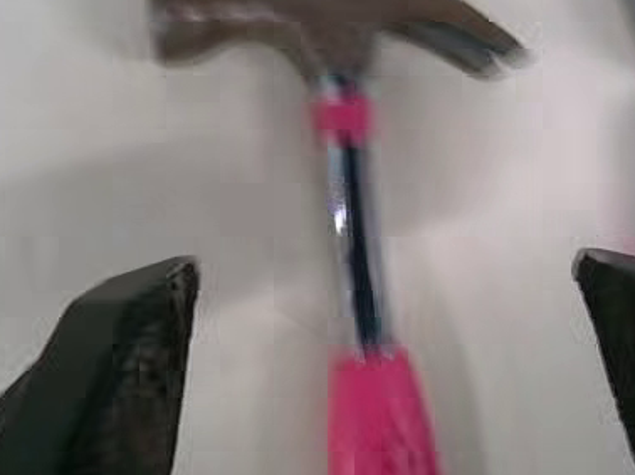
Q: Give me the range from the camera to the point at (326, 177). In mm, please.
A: 140 mm.
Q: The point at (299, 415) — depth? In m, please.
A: 0.136 m.
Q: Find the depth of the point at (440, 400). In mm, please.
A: 142 mm.
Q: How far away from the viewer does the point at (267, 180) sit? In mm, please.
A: 138 mm.
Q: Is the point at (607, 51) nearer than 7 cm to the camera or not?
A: No.
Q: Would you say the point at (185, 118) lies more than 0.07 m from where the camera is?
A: Yes.
